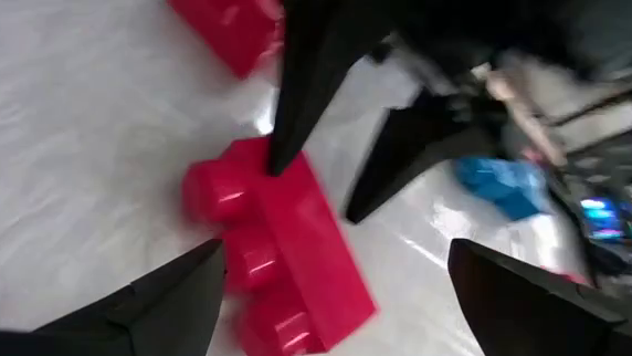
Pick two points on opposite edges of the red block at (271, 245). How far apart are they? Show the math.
Actual span ≈ 9.3 cm
Edge pixels: (227, 150), (320, 352)
Apparent span = √((320 − 227)² + (352 − 150)²) = 222 px
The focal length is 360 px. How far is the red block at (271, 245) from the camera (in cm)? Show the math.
Depth = focal length × actual span ÷ apparent span = 360 × 9.3 ÷ 222 = 15.1 cm
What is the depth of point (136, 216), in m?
0.150
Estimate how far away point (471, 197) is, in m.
0.354
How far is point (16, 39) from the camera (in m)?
0.149
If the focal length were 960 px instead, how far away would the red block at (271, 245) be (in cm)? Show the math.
Depth = focal length × actual span ÷ apparent span = 960 × 9.3 ÷ 222 = 40.2 cm
